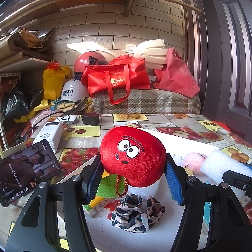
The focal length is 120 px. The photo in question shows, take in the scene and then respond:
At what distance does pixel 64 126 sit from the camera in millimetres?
446

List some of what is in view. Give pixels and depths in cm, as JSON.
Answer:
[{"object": "white tray", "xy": [191, 149], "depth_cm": 28.3}]

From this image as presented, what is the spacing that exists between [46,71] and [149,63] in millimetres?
704

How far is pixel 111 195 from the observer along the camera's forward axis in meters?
0.108

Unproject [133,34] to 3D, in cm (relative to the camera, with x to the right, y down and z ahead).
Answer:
(5.3, -81.7, 83.0)

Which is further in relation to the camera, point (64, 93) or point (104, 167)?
point (64, 93)

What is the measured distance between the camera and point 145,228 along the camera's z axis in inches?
3.97

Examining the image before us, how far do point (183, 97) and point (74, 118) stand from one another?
25.19 inches

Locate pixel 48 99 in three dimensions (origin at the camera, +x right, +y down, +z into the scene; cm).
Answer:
(-56.3, -19.0, 71.7)

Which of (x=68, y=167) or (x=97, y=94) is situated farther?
(x=97, y=94)

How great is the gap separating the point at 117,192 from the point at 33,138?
37.6cm

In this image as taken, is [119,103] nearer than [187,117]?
No

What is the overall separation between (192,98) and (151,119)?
1.239 ft

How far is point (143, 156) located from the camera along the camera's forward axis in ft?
0.283

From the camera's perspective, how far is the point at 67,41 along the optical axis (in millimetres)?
771

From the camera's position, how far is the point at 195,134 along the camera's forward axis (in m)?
0.407

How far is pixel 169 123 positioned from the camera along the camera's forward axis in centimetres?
52.0

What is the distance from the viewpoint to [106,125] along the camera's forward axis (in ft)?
1.557
